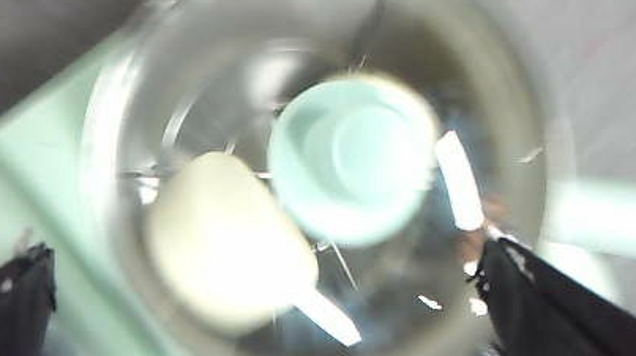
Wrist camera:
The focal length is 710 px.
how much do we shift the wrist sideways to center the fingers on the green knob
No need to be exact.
Roughly 21 mm right for the green knob.
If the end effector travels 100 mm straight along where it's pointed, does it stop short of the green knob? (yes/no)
no
